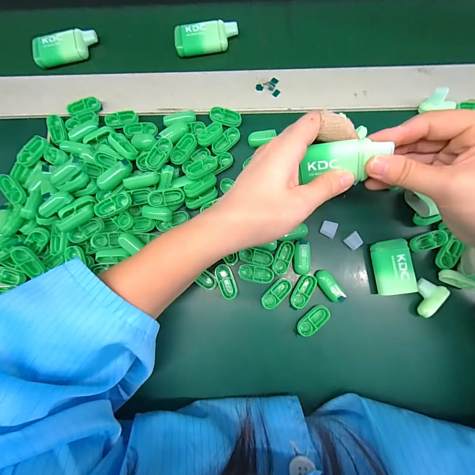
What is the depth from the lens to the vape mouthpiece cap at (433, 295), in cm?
24.1
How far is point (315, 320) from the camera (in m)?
0.24
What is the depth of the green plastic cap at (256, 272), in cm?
24.8
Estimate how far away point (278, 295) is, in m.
0.24
